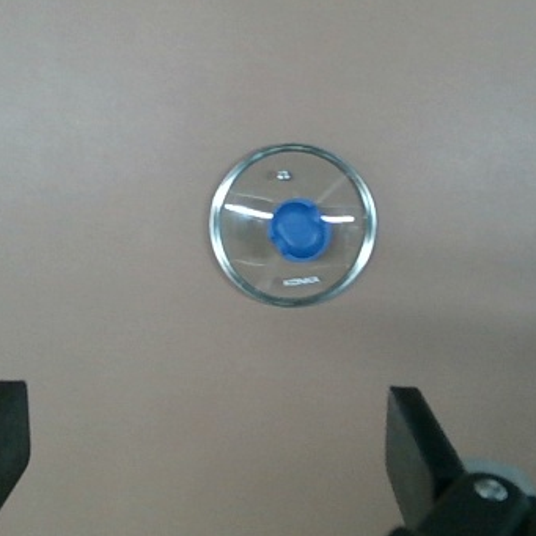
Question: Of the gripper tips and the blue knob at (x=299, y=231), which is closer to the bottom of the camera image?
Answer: The gripper tips

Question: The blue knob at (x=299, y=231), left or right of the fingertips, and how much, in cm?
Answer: 6.1 centimeters right

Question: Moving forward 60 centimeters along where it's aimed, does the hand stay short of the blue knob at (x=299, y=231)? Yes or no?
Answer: No

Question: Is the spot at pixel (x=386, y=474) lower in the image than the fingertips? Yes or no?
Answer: Yes

